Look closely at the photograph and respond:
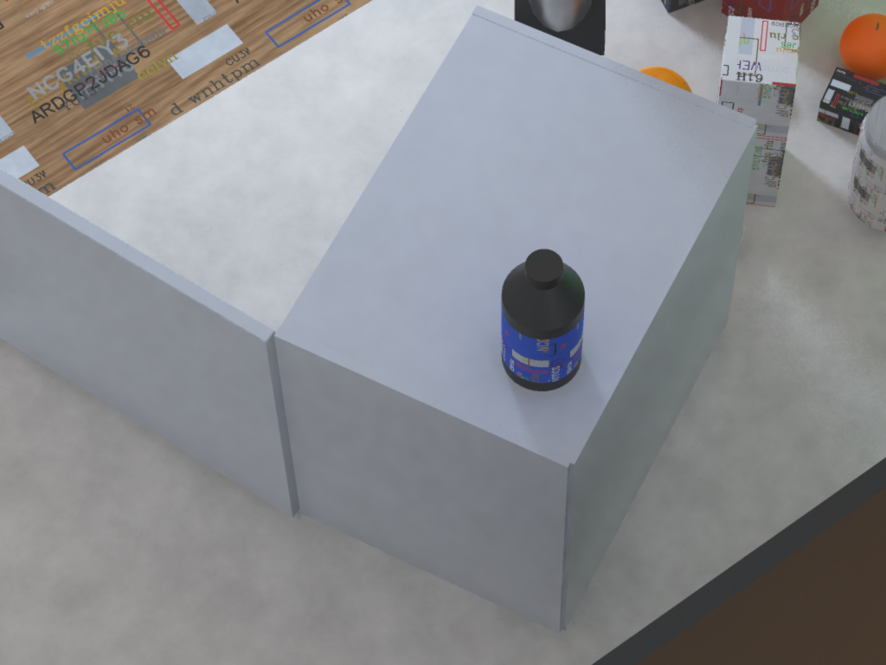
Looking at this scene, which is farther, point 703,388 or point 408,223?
point 703,388

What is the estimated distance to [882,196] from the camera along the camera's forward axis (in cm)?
267.8

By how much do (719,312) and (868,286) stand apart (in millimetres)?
183

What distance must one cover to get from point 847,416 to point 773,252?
0.193 meters

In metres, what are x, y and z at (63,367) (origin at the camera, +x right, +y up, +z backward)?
(-0.366, -0.034, -2.647)

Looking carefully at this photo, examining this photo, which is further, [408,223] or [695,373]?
[695,373]

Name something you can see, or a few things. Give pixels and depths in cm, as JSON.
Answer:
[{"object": "bottle", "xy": [542, 322], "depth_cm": 216.8}]

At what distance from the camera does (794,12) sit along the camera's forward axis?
2.818 meters

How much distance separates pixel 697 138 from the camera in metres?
2.378

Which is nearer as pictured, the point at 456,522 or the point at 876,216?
the point at 456,522

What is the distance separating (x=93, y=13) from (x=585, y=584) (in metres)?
1.448

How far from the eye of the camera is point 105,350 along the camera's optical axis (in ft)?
8.328

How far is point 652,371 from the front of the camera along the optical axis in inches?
94.45

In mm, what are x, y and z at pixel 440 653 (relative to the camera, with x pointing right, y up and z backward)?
(-2, -296, -2528)

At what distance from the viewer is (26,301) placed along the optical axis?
2.563 metres

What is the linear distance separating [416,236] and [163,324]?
0.241m

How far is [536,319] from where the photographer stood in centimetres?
216.7

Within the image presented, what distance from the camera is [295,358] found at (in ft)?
7.578
